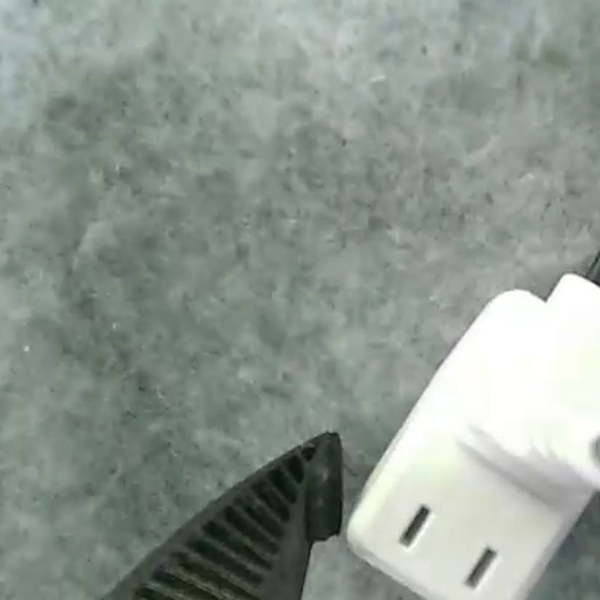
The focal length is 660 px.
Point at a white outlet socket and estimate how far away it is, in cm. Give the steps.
Location: (502, 441)
Edge pixels: (429, 383), (588, 502)
Size in the image = √((588 - 429)² + (502 - 383)²) = 199 px
Real size ≈ 3.5 cm
Depth = focal length · real size / size in the image = 660 · 3.5 / 199 = 11.6 cm
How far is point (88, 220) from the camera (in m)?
0.14
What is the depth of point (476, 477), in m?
0.12
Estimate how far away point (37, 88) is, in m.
0.14
